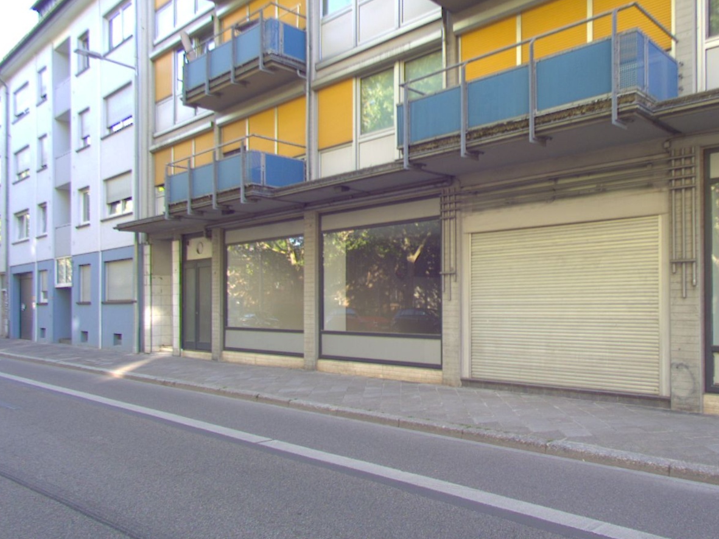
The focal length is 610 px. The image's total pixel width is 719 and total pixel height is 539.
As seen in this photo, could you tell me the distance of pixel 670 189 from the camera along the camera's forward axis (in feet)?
25.4

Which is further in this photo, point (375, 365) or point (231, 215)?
point (231, 215)

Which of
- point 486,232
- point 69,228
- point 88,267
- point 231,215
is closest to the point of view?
point 486,232

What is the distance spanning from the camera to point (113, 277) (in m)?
21.7

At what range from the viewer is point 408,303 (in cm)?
2094

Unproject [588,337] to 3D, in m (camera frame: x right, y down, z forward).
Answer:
(3.36, 0.96, 8.56)

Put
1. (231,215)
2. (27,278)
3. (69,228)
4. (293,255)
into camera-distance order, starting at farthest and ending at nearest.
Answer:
(27,278), (69,228), (293,255), (231,215)

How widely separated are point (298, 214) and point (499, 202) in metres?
5.53

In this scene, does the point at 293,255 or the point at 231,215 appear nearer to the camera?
the point at 231,215

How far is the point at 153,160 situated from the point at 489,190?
1290 cm

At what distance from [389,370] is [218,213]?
19.4 ft

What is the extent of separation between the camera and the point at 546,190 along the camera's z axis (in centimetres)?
915

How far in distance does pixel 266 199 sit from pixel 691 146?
8.20 metres

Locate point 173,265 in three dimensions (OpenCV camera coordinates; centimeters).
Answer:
(-524, -9, 1813)

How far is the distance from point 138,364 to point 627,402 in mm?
13070

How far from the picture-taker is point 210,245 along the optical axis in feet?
55.7

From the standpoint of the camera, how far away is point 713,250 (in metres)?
7.27

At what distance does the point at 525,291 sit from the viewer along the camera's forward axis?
30.9 feet

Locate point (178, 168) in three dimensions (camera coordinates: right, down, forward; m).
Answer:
(-4.41, -2.41, 15.76)

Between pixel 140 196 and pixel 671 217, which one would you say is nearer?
pixel 671 217

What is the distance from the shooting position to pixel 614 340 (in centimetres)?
823

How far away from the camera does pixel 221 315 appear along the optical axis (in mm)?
16287

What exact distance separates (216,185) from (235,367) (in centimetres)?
439
